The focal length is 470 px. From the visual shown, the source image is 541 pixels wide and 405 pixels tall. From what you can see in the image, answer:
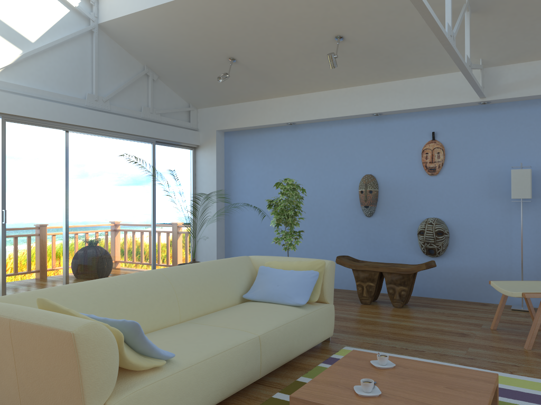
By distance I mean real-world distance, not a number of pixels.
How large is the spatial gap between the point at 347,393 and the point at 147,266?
177 inches

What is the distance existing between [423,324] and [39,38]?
15.9ft

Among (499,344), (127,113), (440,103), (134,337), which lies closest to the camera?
(134,337)

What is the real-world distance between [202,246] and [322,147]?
7.69ft

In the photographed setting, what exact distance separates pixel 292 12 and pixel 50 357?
13.2 ft

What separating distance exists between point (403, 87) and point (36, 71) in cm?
405

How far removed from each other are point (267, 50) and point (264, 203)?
2.19 m

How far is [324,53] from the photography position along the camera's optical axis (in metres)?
5.28

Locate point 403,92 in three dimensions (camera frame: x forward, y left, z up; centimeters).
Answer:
(545, -155, 128)

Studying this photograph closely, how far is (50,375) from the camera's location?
6.07 ft

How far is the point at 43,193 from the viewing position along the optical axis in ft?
16.2

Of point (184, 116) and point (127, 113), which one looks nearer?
point (127, 113)

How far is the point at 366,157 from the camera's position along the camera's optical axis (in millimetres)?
5893

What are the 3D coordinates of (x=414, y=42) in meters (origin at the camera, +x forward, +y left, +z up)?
(4.84, -1.49, 1.65)

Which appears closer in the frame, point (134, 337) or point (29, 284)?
point (134, 337)

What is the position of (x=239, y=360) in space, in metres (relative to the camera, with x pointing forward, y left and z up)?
(2.54, 0.17, -0.86)

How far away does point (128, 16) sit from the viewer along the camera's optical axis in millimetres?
5303

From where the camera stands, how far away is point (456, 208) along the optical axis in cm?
534

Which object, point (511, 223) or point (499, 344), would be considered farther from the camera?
point (511, 223)

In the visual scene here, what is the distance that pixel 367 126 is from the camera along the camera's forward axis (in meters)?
5.89

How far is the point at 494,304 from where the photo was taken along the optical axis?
5.10 m

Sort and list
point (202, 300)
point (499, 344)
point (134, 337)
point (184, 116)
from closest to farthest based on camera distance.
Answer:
point (134, 337)
point (202, 300)
point (499, 344)
point (184, 116)

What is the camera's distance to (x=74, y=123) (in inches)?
205
